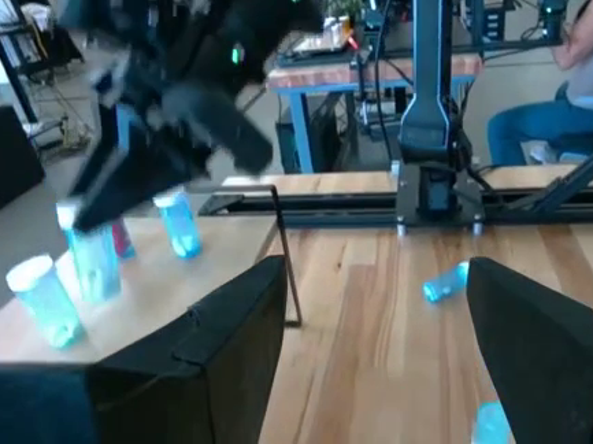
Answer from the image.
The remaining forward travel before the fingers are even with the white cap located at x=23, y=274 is 16 centimetres.
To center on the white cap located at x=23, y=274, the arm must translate left.
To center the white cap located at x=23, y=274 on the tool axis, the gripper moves 22 centimetres to the left and 9 centimetres down.
